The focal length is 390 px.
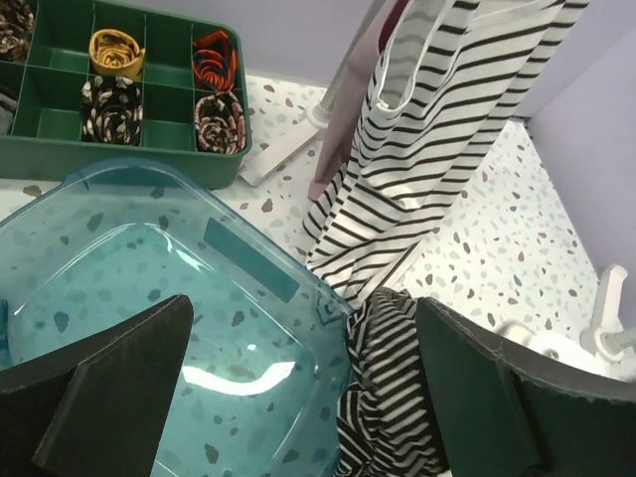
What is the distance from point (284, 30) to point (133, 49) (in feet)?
0.73

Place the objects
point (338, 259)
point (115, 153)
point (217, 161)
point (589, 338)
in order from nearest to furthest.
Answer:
1. point (115, 153)
2. point (217, 161)
3. point (338, 259)
4. point (589, 338)

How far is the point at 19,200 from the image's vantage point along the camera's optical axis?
423 mm

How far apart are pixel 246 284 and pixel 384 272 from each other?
19.7cm

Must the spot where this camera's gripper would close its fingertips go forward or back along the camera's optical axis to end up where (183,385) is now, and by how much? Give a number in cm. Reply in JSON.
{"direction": "forward", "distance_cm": 25.0}

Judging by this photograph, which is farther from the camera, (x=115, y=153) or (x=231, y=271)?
(x=231, y=271)

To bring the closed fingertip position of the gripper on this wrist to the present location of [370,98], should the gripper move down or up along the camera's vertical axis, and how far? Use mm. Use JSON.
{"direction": "up", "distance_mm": 149}

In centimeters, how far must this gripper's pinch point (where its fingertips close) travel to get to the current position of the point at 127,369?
6.6

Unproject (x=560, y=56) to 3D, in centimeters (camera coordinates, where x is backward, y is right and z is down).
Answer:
(-75.8, 46.9, -36.7)

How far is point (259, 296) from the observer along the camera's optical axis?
46.6cm

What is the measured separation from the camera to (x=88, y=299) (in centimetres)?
40.3

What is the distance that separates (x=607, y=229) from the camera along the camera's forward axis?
0.75m

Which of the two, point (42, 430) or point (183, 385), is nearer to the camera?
point (42, 430)

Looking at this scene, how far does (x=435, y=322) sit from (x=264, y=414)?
1.130ft

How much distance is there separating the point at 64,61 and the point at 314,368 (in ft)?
1.71

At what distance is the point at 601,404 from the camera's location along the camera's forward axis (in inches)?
2.06

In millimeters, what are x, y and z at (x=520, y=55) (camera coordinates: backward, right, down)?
(-382, 195, -186)

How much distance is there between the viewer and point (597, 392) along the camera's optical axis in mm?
64

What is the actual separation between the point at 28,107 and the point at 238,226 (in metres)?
0.27

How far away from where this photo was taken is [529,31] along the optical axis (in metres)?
0.37

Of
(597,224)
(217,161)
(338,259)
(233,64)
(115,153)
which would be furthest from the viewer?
(597,224)

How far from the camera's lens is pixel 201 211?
0.42 metres

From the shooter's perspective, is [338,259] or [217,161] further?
[338,259]

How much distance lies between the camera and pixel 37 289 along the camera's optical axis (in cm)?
39.0

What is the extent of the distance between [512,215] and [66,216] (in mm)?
698

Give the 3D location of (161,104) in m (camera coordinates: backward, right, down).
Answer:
(-0.505, -0.214, -0.180)

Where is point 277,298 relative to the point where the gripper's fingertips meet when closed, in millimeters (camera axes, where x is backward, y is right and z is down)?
(-304, -46, 42)
